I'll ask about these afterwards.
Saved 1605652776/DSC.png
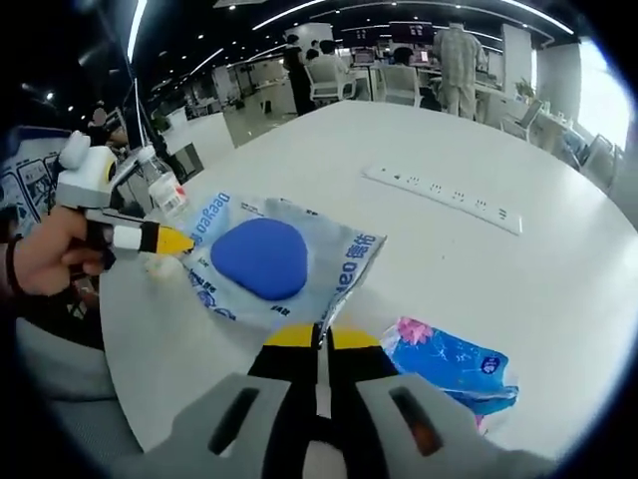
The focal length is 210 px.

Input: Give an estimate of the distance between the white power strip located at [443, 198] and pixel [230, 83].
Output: about 588.6 cm
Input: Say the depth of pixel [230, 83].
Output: about 397.7 cm
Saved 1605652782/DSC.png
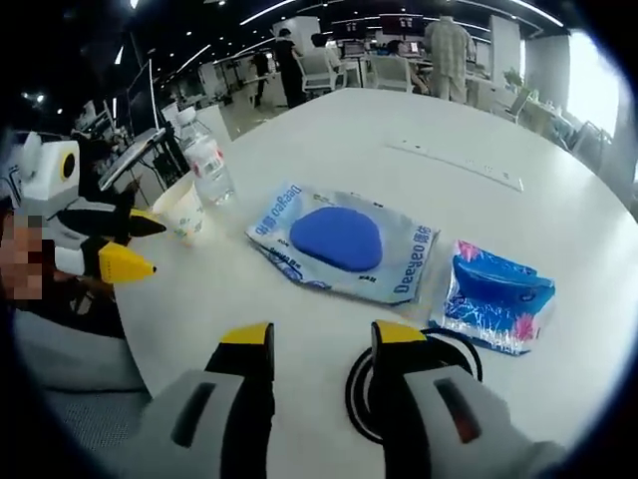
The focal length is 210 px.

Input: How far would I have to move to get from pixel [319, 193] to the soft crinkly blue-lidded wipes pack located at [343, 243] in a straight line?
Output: about 9.1 cm
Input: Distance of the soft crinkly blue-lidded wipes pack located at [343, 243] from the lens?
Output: about 22.3 cm
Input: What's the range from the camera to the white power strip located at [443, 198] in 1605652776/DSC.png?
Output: about 28.6 cm
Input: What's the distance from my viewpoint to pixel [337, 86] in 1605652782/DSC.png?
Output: about 225.6 cm
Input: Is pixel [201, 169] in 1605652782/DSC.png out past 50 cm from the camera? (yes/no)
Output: no
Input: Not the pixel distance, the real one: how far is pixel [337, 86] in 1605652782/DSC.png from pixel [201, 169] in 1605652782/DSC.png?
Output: about 272.4 cm
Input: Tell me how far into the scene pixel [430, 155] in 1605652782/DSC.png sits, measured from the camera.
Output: about 34.2 cm
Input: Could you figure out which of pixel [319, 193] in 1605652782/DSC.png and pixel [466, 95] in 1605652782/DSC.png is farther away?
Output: pixel [466, 95] in 1605652782/DSC.png
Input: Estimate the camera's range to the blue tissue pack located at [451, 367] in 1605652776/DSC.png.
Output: about 12.7 cm
